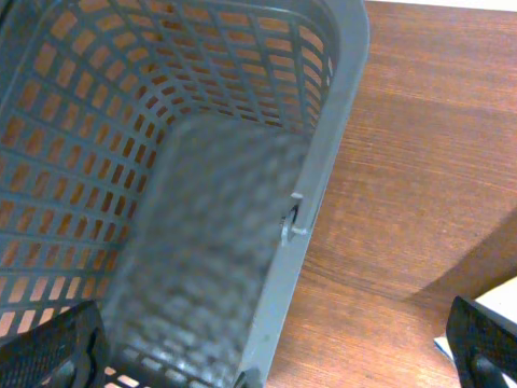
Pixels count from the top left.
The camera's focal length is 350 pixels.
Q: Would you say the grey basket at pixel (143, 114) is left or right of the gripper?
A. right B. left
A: B
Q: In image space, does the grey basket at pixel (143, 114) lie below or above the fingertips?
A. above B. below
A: A
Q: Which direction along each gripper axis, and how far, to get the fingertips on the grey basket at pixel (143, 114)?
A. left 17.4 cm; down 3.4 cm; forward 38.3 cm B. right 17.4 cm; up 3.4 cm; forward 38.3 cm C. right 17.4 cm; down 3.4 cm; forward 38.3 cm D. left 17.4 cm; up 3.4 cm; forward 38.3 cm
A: A
